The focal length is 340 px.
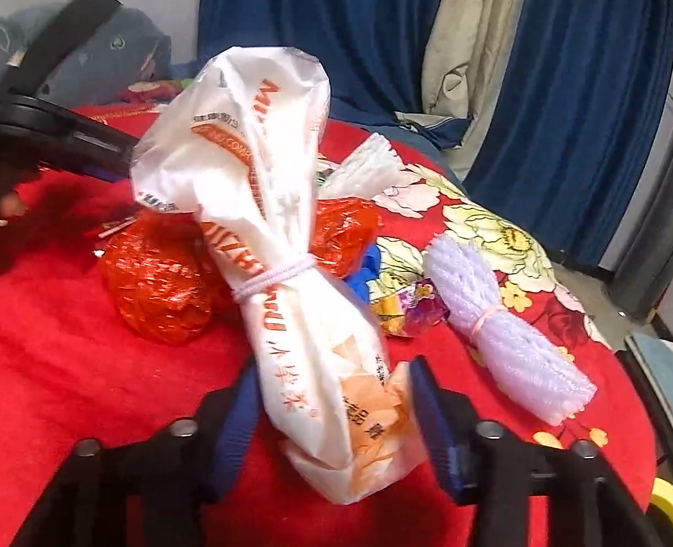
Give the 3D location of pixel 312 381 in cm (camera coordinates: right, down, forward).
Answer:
(-0.7, 3.2, 9.8)

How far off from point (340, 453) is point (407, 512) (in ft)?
0.157

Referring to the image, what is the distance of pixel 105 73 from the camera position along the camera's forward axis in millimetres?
1022

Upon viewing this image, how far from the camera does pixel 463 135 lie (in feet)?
4.659

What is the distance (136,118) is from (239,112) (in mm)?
502

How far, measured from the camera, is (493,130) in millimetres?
1541

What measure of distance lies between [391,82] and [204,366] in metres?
1.668

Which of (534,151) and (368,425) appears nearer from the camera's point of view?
(368,425)

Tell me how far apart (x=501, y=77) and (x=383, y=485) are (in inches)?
73.10

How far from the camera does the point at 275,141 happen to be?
112 mm

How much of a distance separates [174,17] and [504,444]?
2.055 metres

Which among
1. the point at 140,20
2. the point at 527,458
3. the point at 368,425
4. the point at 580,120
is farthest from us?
the point at 580,120

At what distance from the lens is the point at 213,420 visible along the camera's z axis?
78 mm

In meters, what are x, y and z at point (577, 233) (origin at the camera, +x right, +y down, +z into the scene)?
(1.526, -0.260, 1.752)

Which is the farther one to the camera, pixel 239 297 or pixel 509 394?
pixel 509 394

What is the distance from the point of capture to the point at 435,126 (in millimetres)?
1378

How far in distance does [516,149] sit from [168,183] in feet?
6.096

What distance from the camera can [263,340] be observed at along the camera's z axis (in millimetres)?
104

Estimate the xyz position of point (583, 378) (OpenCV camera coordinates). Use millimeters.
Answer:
(144, 61, 153)

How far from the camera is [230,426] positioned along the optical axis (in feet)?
0.259

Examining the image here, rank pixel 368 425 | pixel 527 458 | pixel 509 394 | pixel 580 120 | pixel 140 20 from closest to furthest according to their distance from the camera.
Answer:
pixel 527 458, pixel 368 425, pixel 509 394, pixel 140 20, pixel 580 120

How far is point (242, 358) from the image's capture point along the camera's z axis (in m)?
0.152

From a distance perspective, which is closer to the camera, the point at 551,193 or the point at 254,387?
the point at 254,387
